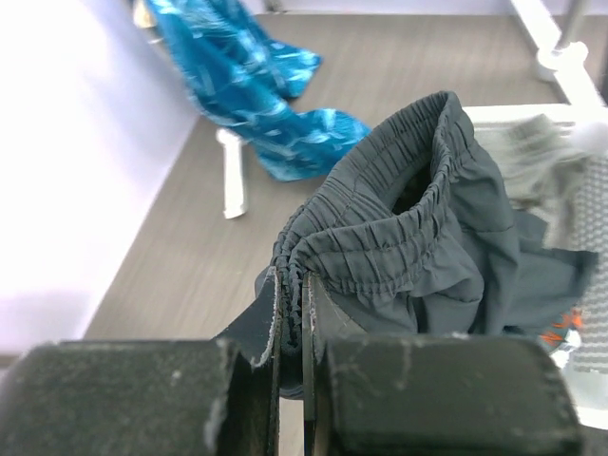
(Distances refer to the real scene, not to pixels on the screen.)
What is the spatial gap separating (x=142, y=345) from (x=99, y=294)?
0.799 meters

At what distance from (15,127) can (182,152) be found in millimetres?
303

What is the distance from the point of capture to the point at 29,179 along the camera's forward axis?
0.571 m

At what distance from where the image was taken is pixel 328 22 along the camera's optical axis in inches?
31.18

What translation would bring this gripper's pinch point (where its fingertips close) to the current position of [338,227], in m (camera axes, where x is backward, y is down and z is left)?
(-0.013, -0.019, -0.018)

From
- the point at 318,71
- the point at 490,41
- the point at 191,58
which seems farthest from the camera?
the point at 318,71

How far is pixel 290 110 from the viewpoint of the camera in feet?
1.310

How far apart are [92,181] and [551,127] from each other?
0.705 meters

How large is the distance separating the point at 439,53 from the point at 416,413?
75.0cm

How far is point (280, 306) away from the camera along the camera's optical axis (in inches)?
4.22

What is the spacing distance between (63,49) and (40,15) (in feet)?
0.156

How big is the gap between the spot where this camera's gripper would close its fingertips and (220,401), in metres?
0.115

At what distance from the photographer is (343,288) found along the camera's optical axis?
0.155 metres

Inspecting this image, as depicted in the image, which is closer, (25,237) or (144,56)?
(25,237)

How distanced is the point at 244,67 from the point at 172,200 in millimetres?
425

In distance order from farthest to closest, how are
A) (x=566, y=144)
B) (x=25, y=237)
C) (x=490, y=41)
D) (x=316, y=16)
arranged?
(x=316, y=16) → (x=490, y=41) → (x=25, y=237) → (x=566, y=144)

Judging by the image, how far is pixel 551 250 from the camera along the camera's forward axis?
15.18 inches

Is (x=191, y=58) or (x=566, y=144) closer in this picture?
(x=191, y=58)

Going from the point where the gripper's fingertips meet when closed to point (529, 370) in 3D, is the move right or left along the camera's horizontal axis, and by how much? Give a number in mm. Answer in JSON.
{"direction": "right", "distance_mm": 23}

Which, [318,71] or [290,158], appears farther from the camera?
[318,71]

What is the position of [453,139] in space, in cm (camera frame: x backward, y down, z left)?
(-19.3, -4.7, -7.7)

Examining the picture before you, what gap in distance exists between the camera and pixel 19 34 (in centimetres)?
51.3

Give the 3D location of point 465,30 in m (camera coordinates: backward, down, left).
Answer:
(-0.662, -0.357, -0.289)

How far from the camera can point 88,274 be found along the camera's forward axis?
69.6 centimetres

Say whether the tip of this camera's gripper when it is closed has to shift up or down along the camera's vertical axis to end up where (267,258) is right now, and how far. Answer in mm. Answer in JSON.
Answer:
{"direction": "down", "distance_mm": 30}

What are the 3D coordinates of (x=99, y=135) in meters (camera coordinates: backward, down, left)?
(-0.645, -0.165, 0.358)

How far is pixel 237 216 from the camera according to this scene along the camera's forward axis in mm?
678
